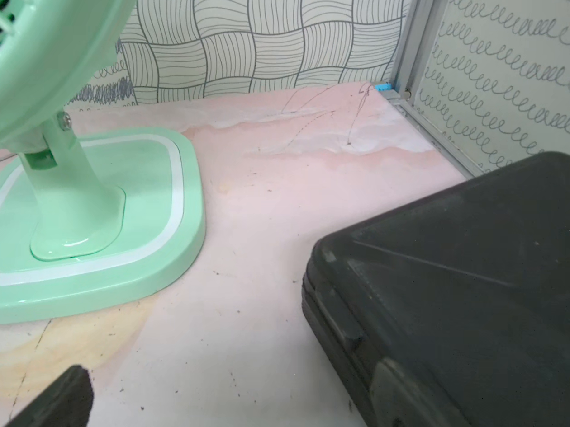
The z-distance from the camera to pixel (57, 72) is 8.4 centimeters.
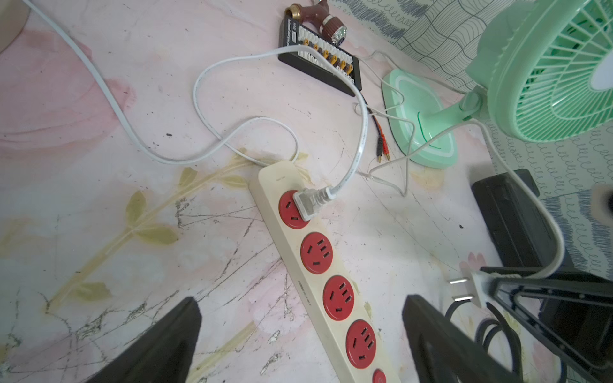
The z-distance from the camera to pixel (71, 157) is 16.4 centimeters.
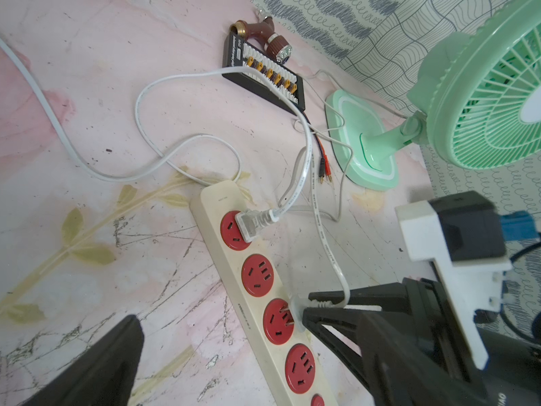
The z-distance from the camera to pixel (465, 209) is 13.9 centimeters.
